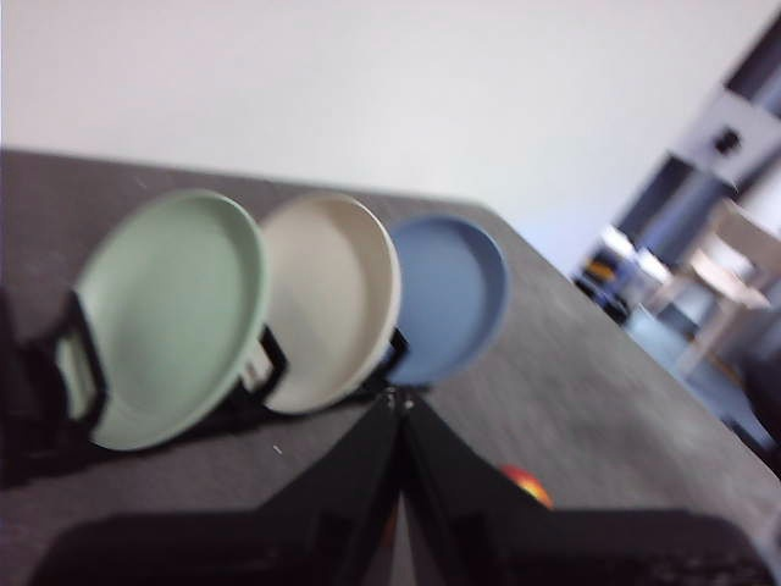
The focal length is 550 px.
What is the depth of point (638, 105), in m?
1.27
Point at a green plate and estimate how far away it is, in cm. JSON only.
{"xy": [172, 289], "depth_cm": 44.0}
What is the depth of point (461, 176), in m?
1.13
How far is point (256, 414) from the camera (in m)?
0.48
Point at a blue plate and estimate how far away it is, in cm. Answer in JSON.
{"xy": [454, 269], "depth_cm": 61.0}
